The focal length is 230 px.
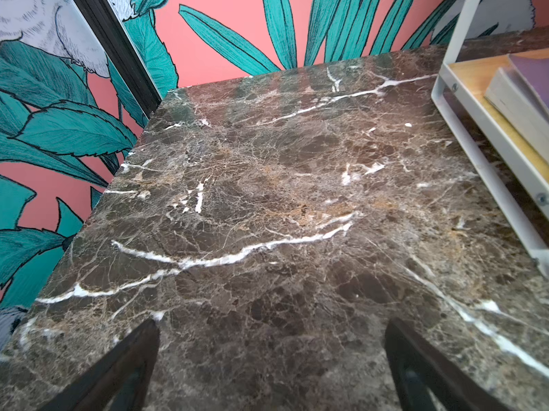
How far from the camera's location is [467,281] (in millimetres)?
154

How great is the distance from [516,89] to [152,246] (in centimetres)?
31.6

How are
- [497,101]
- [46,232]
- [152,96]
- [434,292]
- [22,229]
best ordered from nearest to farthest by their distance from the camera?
1. [434,292]
2. [497,101]
3. [22,229]
4. [46,232]
5. [152,96]

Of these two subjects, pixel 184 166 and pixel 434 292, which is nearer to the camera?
pixel 434 292

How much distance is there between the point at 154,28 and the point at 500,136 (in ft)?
1.49

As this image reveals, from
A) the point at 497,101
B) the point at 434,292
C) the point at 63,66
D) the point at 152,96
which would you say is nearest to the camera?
the point at 434,292

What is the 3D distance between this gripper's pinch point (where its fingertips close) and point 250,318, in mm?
75

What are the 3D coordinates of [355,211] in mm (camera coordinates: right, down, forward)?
(69, 5, 199)

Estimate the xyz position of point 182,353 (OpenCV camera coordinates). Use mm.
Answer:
(-63, 94, 159)

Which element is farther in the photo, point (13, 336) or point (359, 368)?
point (13, 336)

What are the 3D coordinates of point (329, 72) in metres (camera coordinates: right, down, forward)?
(0.083, -0.189, 0.346)

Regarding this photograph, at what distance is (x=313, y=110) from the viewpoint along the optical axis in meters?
0.30

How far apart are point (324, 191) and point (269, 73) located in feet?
0.84

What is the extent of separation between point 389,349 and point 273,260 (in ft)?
0.34

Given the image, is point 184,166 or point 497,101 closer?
point 497,101

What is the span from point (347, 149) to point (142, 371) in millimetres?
231

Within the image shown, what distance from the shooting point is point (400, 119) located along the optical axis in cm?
25.6

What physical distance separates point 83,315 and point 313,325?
183 mm

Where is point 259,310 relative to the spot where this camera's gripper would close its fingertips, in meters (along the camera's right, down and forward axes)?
(-0.008, 0.022, 0.071)

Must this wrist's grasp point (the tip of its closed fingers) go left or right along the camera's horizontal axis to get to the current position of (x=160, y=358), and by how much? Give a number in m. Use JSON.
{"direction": "left", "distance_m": 0.075}

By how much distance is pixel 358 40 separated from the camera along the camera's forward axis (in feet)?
1.15

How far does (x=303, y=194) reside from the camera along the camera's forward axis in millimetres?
220

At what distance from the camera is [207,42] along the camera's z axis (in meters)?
0.36

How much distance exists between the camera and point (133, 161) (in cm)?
30.2

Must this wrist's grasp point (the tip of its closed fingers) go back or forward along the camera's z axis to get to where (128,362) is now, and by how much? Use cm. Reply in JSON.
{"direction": "back", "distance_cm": 2.0}

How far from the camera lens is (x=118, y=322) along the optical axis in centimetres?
17.9

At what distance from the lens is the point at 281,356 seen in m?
0.15
